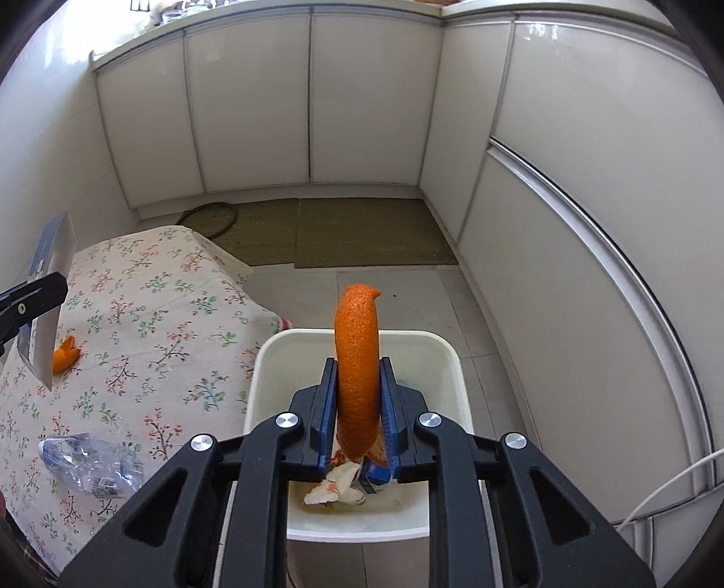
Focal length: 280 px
Prompt: Nearer to camera: point (233, 134), or point (482, 353)? Tell me briefly.
Response: Point (482, 353) is closer to the camera.

Prompt: In this photo, does point (378, 475) lie less than 20 cm from the point the shot was taken from?
Response: no

Prompt: How far off is the curled orange peel seen at (358, 362) from whoever took this picture (cm)? Tell me briefly.
Response: Looks like 10.5 cm.

Prompt: Please give distance of the white bin seen at (446, 358) from point (218, 307). (in cm) Tell me briefly.
Response: My estimate is 28.9 cm.

